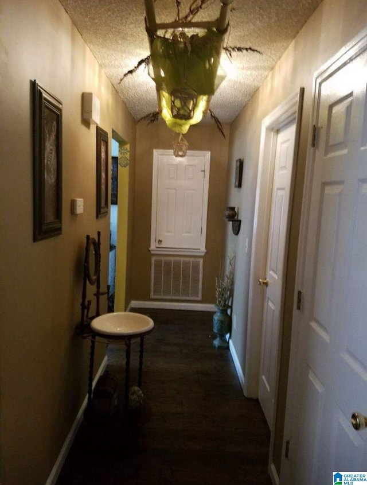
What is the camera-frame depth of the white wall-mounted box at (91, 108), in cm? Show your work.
Opposite edges: (90, 92), (90, 123)
True span across the view ≈ 18.9 cm
Span in the image = 123 - 92 = 31 px
Focal length ≈ 330 px
Depth = focal length · true span / span in the image = 330 · 18.9 / 31 = 201.2 cm
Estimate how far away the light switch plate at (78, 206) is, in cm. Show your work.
Opposite edges: (77, 198), (77, 215)
True span across the view ≈ 9.7 cm
Span in the image = 215 - 198 = 17 px
Depth = focal length · true span / span in the image = 330 · 9.7 / 17 = 188.3 cm
